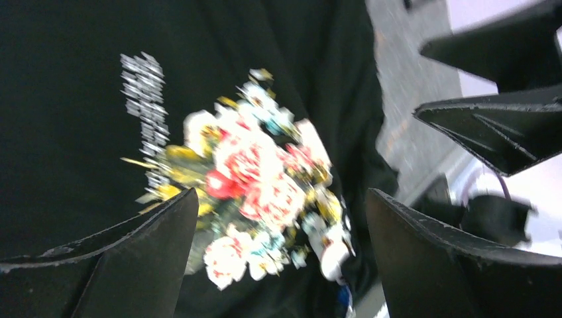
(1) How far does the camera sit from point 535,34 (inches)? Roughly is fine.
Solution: 8 inches
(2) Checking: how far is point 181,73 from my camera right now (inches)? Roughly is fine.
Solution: 10 inches
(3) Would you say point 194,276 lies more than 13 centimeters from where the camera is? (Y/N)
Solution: Y
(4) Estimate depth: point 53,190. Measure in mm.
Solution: 200 millimeters
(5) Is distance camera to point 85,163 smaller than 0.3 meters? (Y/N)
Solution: Y
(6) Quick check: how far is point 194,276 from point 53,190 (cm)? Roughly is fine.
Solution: 13 centimeters
